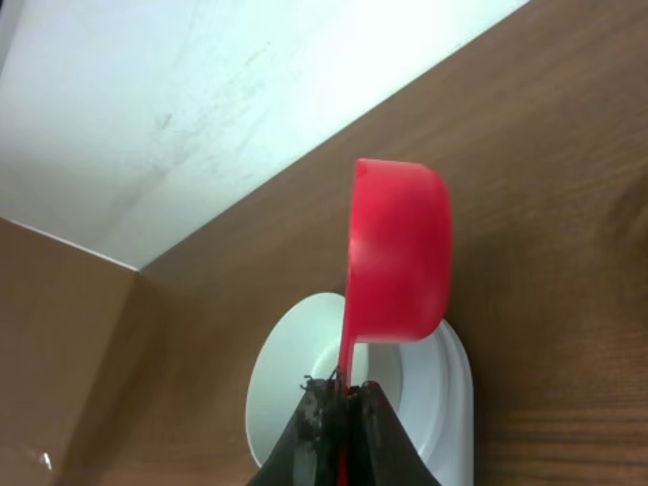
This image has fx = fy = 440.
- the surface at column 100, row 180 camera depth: 79 cm
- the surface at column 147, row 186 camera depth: 79 cm
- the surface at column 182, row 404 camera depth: 59 cm
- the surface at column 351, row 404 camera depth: 8 cm
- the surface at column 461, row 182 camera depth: 38 cm
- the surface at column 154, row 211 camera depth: 85 cm
